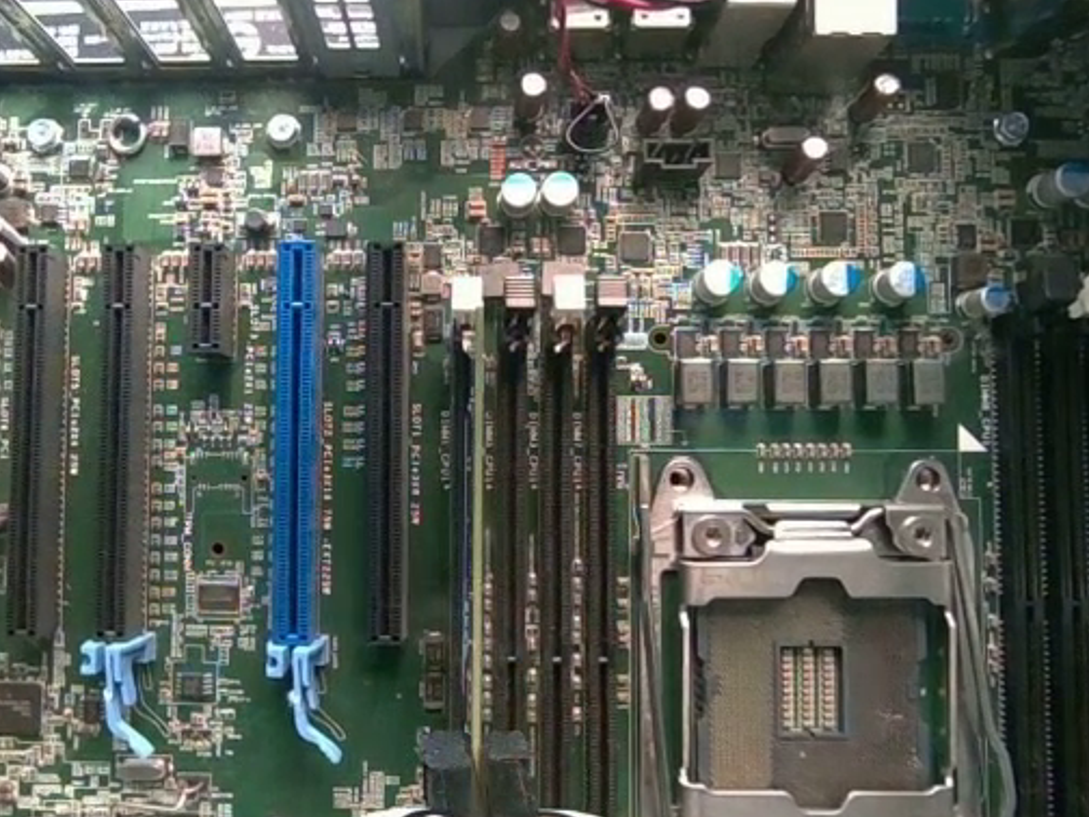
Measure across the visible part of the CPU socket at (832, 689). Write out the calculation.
Actual size ≈ 6.7 cm
Endpoints: (662, 689), (960, 689)
Size in pixels = 960 - 662 = 298 px
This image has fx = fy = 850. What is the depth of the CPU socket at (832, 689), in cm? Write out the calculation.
Distance from the camera = focal length * actual size / size in pixels = 850 * 6.7 / 298 = 19.1 cm
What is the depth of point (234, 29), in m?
0.188
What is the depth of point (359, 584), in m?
0.198
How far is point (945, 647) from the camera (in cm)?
19.0
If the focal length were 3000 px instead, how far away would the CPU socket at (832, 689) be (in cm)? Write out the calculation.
Distance from the camera = focal length * actual size / size in pixels = 3000 * 6.7 / 298 = 67.4 cm
